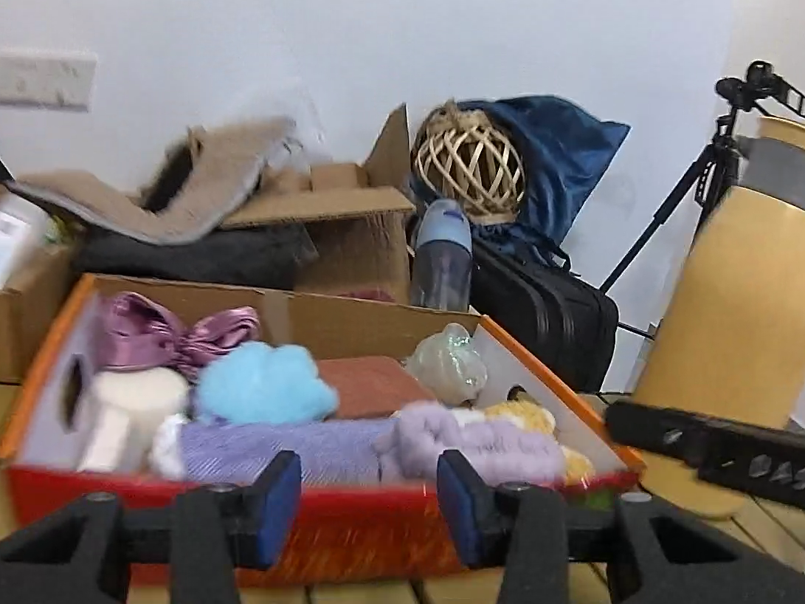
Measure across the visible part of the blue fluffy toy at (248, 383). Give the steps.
Actual size ≈ 8.2 cm
Endpoints: (196, 383), (326, 383)
Apparent size = 326 - 196 = 130 px
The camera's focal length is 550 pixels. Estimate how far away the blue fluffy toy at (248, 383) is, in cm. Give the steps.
Depth = focal length * actual size / apparent size = 550 * 8.2 / 130 = 34.7 cm
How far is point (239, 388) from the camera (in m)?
0.326
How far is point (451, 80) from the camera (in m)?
0.938
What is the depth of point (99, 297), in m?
0.364
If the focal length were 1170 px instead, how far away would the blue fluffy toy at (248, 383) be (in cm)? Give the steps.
Depth = focal length * actual size / apparent size = 1170 * 8.2 / 130 = 73.8 cm
